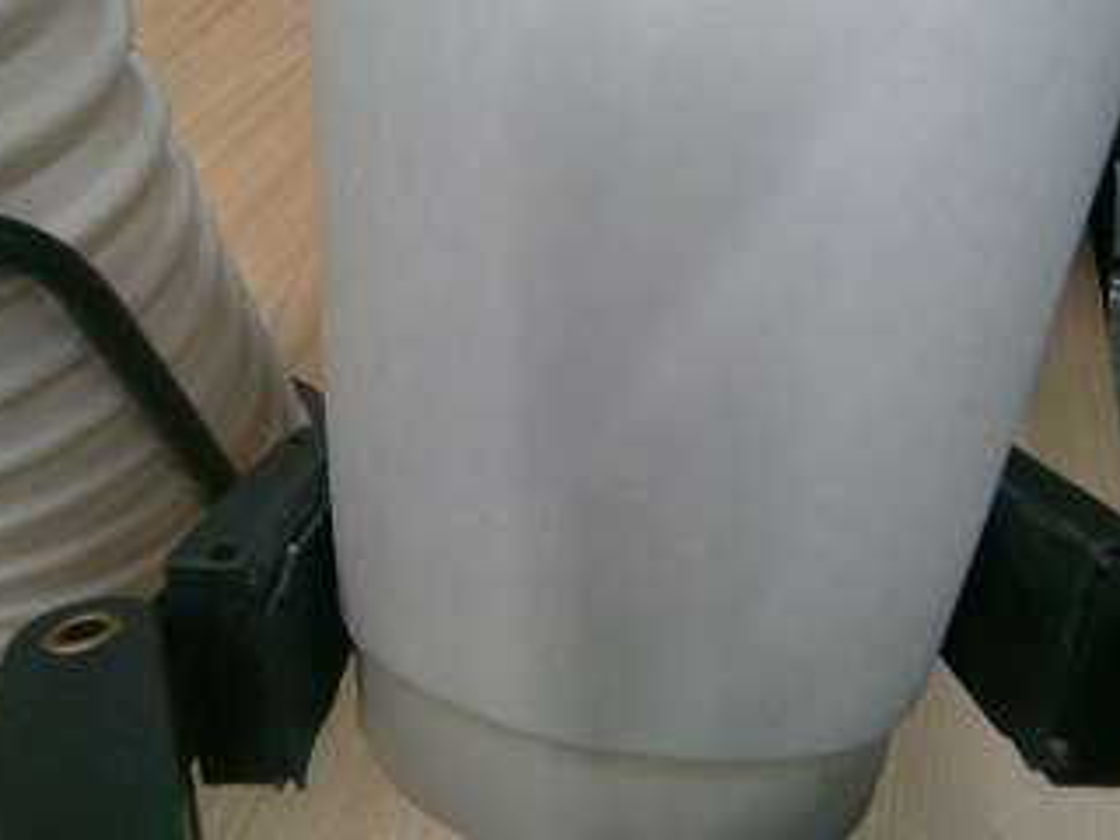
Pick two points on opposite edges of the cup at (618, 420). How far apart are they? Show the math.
Physical size ≈ 5.7 cm
Opposite edges: (330, 420), (1016, 420)
Apparent size = 1016 − 330 = 686 px
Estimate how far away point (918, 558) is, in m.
0.061
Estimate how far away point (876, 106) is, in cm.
4.5
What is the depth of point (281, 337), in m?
0.239
